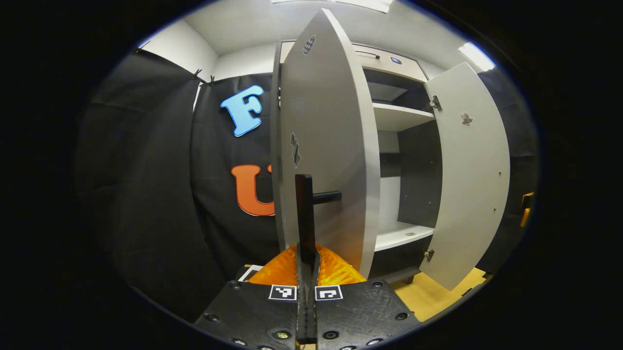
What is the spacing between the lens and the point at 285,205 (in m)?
0.26

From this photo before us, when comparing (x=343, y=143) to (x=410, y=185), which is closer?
(x=343, y=143)

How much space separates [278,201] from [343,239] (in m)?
0.15

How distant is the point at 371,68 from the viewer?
26.4cm

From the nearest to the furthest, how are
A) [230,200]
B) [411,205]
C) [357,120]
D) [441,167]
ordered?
[357,120]
[441,167]
[411,205]
[230,200]

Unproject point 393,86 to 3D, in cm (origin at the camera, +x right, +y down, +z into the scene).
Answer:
(27.5, -34.0, 37.2)

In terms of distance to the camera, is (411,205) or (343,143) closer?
(343,143)

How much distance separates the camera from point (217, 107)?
66.3 centimetres

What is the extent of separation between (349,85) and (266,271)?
19.2cm

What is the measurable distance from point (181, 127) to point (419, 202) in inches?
44.56

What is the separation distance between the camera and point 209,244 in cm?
67.6

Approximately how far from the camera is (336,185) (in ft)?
0.50

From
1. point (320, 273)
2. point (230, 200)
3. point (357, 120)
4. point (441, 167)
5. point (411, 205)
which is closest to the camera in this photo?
point (320, 273)

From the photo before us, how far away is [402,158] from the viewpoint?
539 mm

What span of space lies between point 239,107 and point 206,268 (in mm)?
1040

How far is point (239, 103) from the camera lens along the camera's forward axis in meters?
0.68

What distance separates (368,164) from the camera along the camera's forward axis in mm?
118

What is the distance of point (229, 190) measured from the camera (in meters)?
0.69

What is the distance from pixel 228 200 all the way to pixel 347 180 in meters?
0.71

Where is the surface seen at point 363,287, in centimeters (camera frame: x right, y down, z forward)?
(3.0, 7.0, 6.2)

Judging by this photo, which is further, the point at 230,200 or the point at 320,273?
the point at 230,200

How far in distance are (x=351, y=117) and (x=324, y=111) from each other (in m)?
0.04

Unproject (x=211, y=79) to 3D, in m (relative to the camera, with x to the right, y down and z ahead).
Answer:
(-0.615, -0.700, 0.647)
